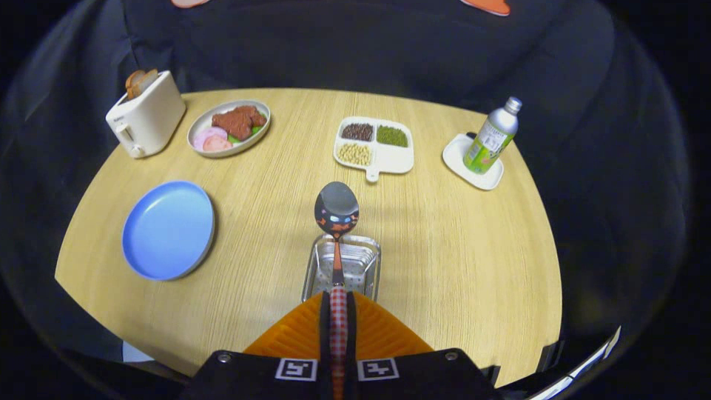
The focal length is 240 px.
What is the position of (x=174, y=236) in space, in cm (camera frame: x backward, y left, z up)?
(-31.6, 29.8, -7.2)

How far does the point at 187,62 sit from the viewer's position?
23.50 inches

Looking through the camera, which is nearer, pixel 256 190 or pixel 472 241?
pixel 472 241

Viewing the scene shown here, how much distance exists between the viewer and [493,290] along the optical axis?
0.304m

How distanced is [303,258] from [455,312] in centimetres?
23.6

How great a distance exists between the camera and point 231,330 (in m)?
0.252

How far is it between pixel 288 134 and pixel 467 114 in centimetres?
48.4

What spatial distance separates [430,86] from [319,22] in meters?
0.378

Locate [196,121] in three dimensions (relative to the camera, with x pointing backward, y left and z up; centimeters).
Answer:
(-45.7, 37.5, 21.6)

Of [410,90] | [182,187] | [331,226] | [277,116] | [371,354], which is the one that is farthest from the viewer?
[410,90]

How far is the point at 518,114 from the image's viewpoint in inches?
23.62

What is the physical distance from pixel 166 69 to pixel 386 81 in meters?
0.898

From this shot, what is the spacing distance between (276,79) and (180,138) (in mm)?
378

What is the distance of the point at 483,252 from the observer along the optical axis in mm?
343

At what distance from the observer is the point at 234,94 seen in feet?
1.940

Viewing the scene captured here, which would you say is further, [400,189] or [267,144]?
[267,144]

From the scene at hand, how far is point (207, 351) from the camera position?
0.737ft

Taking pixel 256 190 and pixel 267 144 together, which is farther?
pixel 267 144

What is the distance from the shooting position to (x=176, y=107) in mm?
462

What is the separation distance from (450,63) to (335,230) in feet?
2.076

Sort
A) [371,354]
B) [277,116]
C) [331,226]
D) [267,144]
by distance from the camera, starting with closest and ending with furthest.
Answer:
[371,354] < [331,226] < [267,144] < [277,116]

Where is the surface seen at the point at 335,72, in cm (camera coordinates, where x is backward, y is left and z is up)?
(-61.9, 5.2, 42.7)

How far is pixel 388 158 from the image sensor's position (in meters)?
0.439
